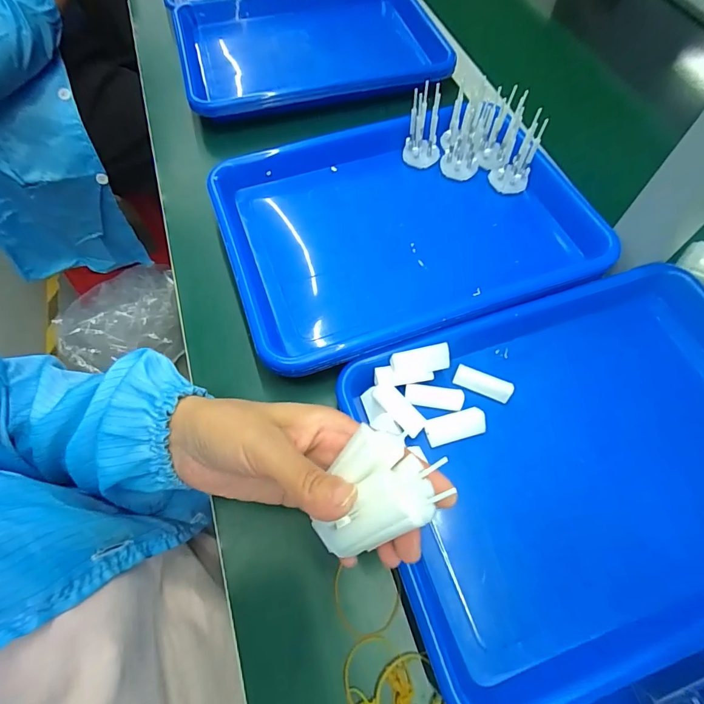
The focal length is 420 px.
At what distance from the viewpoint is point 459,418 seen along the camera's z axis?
33.2cm

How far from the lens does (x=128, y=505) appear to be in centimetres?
28.7

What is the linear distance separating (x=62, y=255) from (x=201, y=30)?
2.083ft

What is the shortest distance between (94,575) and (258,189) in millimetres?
370

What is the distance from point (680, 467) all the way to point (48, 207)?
1.128m

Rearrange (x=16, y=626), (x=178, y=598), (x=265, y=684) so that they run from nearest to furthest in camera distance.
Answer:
1. (x=16, y=626)
2. (x=265, y=684)
3. (x=178, y=598)

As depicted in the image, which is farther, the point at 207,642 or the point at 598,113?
the point at 598,113

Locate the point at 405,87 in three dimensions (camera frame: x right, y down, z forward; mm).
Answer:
(66, -330, 524)

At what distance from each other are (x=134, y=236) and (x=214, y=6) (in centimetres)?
54.7

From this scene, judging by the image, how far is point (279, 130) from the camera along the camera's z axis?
522 millimetres

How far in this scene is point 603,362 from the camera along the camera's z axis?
14.68 inches

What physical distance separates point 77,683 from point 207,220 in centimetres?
78.7

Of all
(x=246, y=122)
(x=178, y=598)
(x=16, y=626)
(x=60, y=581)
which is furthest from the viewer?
(x=246, y=122)

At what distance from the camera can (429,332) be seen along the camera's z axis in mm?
342

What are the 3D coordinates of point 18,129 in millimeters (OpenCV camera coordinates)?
(-583, -389, 734)

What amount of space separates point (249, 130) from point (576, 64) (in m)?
1.117

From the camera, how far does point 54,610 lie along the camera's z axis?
196 millimetres

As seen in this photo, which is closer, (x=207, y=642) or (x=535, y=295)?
(x=207, y=642)

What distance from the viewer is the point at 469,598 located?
11.10 inches

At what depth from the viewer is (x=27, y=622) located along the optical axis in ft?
0.600

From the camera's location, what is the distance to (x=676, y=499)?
0.329m

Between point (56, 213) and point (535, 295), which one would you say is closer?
point (535, 295)

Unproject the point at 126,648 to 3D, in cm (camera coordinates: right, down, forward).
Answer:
(-11.8, 15.5, 21.9)
